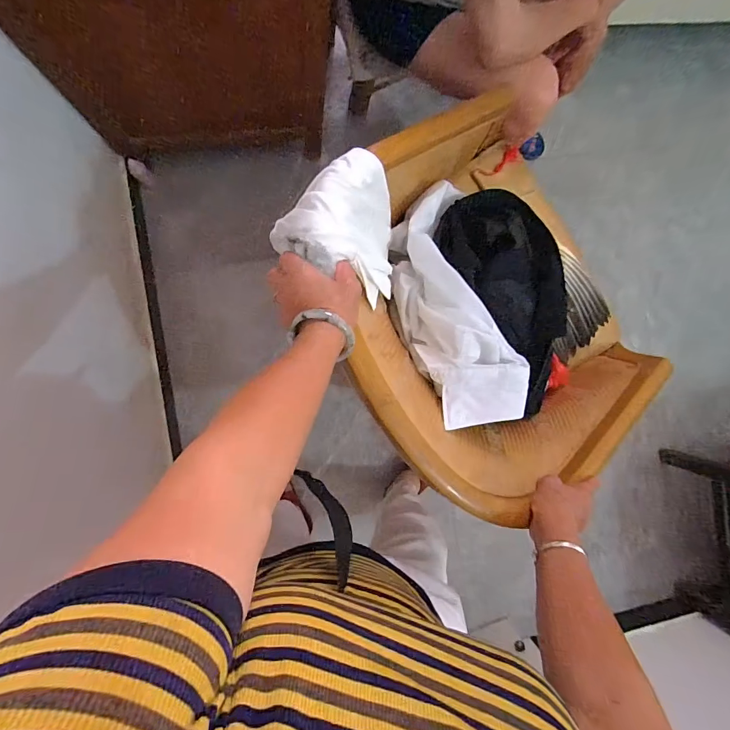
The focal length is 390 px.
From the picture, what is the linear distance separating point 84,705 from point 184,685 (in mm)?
37

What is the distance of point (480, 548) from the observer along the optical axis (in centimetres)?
121.0

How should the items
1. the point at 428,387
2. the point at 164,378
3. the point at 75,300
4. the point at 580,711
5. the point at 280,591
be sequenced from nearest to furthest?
1. the point at 280,591
2. the point at 580,711
3. the point at 428,387
4. the point at 75,300
5. the point at 164,378

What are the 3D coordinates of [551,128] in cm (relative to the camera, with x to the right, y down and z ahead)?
(60.2, -76.3, 125.1)

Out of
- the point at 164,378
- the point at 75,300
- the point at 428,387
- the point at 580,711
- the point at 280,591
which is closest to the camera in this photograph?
the point at 280,591

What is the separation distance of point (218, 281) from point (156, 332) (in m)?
0.260

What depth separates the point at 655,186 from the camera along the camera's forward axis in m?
1.250

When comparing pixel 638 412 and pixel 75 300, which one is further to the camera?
pixel 75 300

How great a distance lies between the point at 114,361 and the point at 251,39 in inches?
32.25

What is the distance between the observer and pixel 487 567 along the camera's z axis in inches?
46.58

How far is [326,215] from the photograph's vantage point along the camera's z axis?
0.456 metres

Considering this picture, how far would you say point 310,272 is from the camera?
41.6 cm

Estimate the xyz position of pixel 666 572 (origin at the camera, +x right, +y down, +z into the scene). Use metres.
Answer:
(1.004, 0.691, 1.288)

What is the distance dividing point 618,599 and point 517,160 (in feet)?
4.844

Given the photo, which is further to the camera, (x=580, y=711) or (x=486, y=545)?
(x=486, y=545)

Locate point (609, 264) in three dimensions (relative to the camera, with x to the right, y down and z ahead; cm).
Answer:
(83.0, -34.2, 131.7)

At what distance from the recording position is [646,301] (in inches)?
53.89

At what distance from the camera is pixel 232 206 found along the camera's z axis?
45.51 inches

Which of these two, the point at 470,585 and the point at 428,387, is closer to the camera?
the point at 428,387

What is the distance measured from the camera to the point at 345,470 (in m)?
1.237

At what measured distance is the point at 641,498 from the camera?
1.338 meters

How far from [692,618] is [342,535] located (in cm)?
156.4

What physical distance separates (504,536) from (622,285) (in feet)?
3.298
